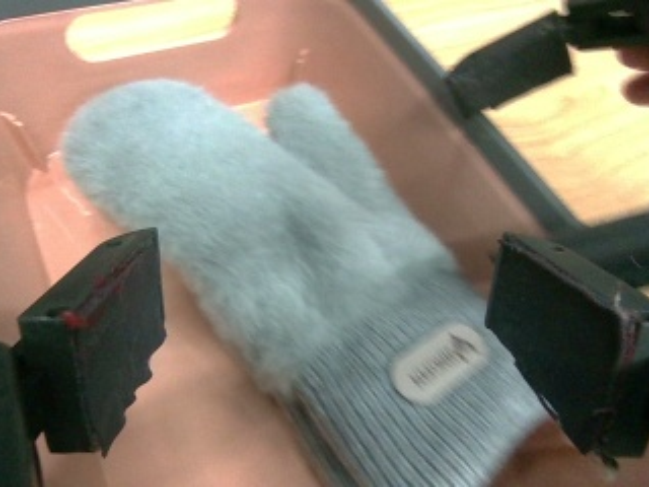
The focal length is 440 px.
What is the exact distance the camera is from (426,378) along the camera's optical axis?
141mm

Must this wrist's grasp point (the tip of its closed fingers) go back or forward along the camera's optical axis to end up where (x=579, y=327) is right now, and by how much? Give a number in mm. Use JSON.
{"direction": "back", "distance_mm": 39}

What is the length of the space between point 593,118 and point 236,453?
0.344 m

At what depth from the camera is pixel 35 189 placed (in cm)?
21.5

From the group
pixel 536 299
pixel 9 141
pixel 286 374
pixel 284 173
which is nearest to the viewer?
pixel 536 299

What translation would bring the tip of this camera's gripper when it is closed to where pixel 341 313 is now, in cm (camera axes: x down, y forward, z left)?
(1.7, 4.1, -0.6)

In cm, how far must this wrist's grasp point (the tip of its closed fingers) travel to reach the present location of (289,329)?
4.7

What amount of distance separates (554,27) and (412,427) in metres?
0.140

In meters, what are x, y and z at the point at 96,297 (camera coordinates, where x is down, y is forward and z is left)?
(0.009, 0.067, 0.036)

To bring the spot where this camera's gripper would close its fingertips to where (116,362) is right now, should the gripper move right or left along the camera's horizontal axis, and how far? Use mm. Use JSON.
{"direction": "left", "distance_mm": 35}

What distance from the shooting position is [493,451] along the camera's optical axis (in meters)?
0.133

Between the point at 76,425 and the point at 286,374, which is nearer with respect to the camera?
the point at 76,425

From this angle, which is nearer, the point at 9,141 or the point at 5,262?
the point at 5,262

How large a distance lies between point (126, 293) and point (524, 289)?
0.246 feet

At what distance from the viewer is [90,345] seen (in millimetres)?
64

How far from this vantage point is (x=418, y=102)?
0.206 metres

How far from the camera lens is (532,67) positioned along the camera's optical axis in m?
0.165

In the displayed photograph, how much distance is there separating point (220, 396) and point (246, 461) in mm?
28

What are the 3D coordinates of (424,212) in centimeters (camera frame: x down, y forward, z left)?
(-1.6, 22.5, -4.9)

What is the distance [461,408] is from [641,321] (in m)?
0.081

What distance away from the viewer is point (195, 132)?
0.169 m

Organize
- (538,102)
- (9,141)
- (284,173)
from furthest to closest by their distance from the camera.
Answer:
1. (538,102)
2. (9,141)
3. (284,173)

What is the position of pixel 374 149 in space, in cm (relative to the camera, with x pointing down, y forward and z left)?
(-5.2, 24.4, -2.7)

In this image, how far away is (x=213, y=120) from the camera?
177 millimetres

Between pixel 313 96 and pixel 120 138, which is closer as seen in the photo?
pixel 120 138

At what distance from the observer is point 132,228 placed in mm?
150

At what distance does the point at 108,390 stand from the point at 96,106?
0.144 meters
